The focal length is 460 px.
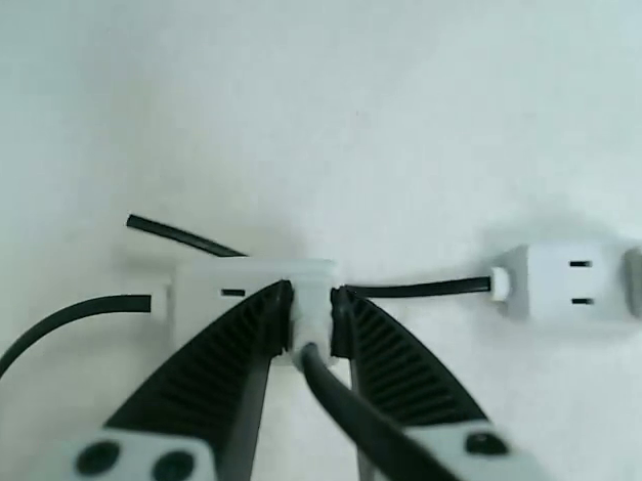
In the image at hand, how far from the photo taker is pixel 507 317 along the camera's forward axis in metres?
0.172

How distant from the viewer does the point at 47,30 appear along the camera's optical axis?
210 millimetres

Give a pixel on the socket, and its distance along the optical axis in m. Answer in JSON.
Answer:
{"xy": [559, 281], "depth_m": 0.153}

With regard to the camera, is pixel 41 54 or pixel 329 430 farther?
pixel 41 54

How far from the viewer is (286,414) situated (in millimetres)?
174

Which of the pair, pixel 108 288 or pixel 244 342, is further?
pixel 108 288

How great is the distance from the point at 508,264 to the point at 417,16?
109mm

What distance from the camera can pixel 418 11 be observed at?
0.194 meters

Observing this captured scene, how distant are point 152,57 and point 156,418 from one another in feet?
0.553

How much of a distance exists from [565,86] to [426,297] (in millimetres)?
100

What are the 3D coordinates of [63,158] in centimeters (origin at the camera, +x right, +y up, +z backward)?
(-11.0, 3.5, -19.9)

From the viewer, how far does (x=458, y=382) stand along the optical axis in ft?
0.307

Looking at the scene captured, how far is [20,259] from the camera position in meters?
0.194

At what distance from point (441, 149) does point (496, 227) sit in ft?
0.121

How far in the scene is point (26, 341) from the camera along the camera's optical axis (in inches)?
7.08

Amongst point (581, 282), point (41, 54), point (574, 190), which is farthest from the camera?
point (41, 54)

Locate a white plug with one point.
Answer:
[226, 304]

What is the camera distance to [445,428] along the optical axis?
8.1 cm

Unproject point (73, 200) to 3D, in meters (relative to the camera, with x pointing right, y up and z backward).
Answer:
(-0.104, 0.017, -0.196)
